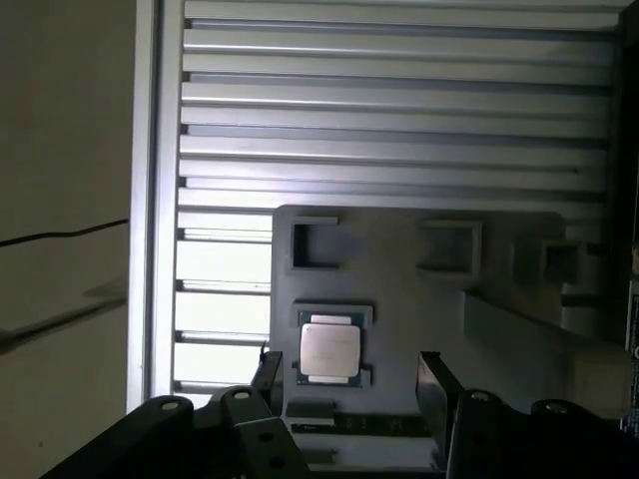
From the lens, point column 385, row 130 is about 296 millimetres away.
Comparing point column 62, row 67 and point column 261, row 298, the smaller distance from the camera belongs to point column 261, row 298.
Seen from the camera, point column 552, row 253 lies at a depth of 268 millimetres.
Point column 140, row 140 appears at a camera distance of 298 millimetres.
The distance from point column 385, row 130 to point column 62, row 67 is 1214 millimetres.
